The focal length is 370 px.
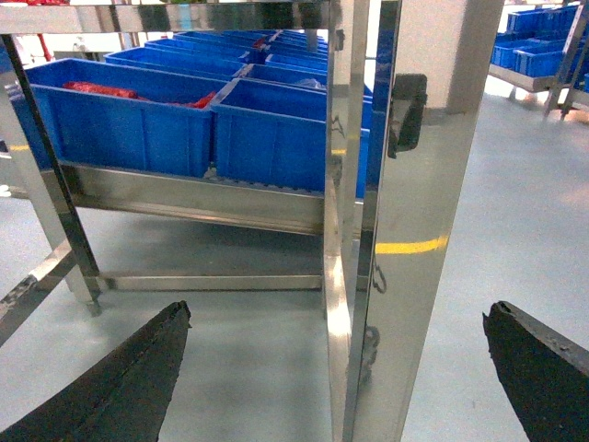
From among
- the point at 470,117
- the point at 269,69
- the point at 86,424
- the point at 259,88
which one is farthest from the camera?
the point at 269,69

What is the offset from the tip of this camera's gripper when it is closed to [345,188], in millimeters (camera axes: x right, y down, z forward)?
(73, -98, 577)

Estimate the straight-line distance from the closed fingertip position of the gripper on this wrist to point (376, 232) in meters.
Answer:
0.091

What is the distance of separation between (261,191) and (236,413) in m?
0.465

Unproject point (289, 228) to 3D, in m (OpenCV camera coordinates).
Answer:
(-0.028, 0.000, 0.905)

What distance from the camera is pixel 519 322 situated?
0.280ft

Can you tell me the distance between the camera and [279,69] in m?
1.466

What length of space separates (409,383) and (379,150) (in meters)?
0.174

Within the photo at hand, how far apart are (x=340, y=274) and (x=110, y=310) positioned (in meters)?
0.595

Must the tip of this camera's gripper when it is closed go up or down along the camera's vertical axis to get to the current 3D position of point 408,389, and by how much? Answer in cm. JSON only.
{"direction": "down", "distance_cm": 9.1}

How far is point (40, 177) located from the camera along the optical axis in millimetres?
711

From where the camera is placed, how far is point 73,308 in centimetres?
92.1

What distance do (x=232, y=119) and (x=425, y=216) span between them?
713 millimetres

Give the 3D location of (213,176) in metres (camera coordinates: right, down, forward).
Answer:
(-0.213, -0.128, 0.894)

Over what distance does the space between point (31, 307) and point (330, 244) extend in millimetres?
585

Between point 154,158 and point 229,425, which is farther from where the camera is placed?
point 154,158

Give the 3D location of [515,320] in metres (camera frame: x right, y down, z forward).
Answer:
(0.051, 0.022, 0.086)

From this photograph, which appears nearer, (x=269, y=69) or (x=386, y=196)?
(x=386, y=196)

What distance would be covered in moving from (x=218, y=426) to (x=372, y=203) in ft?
2.118

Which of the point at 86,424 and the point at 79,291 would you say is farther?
the point at 79,291

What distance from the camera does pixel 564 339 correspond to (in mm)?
79

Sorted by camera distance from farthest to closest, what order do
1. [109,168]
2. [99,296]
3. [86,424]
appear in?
1. [99,296]
2. [109,168]
3. [86,424]

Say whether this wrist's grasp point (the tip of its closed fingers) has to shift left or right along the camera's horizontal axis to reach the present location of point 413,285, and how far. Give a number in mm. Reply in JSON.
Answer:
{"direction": "right", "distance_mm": 53}

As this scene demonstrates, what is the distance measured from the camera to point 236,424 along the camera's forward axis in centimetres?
67.6

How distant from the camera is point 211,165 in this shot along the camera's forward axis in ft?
3.015

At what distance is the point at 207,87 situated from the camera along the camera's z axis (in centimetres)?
108.5

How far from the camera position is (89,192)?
2.784ft
